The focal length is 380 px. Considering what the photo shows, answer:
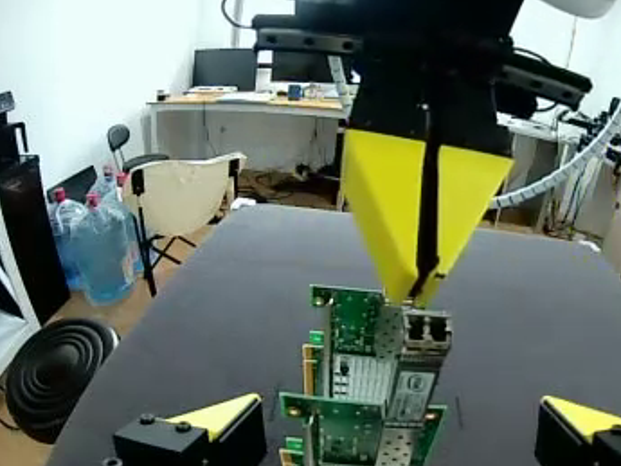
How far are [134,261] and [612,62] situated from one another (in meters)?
3.492

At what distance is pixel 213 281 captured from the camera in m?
0.472

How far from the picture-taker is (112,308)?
161.2 cm

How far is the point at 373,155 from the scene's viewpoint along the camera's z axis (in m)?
0.109

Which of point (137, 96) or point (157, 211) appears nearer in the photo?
point (157, 211)

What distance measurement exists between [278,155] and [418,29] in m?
3.091

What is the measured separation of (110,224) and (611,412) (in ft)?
5.887

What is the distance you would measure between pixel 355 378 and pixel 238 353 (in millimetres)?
174

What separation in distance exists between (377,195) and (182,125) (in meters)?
3.255

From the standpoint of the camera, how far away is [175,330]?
0.389 metres

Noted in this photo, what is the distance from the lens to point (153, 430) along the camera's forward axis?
73 mm

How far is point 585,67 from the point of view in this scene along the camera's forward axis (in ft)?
7.079

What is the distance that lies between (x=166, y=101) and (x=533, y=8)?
2.827m

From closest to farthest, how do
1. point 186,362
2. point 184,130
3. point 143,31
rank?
point 186,362, point 143,31, point 184,130

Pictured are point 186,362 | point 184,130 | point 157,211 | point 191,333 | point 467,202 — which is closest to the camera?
point 467,202

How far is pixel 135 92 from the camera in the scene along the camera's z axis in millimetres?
2435

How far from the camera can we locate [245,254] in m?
0.532

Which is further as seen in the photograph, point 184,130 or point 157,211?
point 184,130

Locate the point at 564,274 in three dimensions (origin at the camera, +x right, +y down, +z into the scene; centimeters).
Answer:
(39.0, 6.0, 48.9)

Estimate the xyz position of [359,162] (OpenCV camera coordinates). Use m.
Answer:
(0.014, -0.021, 0.109)

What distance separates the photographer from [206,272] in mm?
490

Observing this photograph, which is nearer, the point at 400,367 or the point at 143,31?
the point at 400,367

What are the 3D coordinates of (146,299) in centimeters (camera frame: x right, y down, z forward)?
(-80.0, 29.5, 168.4)
